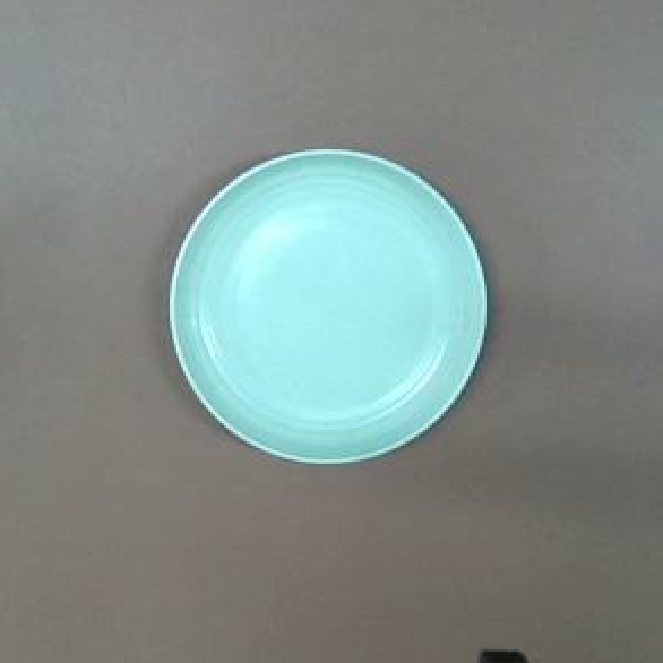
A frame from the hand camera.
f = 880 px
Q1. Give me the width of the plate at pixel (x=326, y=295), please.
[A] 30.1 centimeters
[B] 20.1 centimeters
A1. B

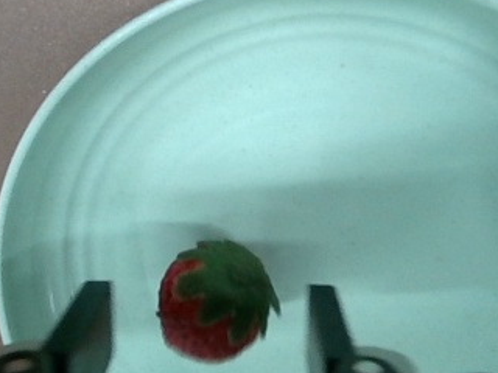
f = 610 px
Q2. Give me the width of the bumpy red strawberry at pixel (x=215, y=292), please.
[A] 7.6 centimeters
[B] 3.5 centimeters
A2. B

